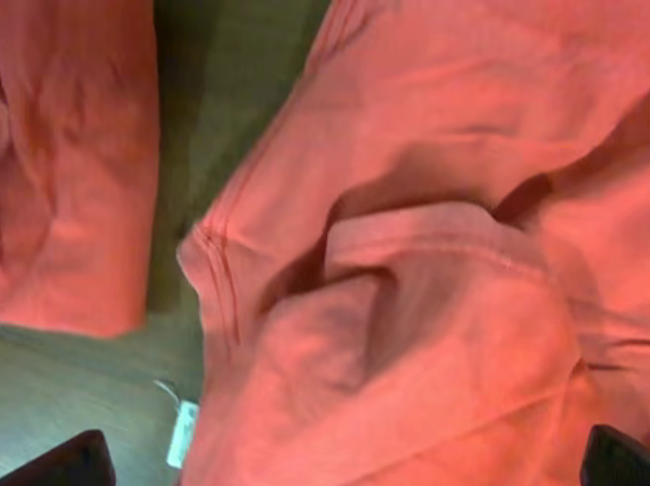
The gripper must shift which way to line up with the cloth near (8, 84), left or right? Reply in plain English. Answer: Left!
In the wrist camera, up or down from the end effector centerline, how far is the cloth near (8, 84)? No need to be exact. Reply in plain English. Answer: Offset is 5 cm up.
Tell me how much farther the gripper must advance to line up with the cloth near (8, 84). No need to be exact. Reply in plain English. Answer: It's 16 cm.
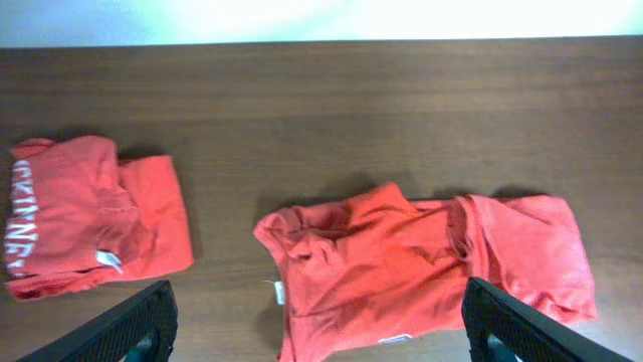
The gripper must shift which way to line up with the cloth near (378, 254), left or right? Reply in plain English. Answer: Right!
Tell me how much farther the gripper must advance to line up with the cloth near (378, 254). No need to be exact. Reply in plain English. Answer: It's 30 cm.
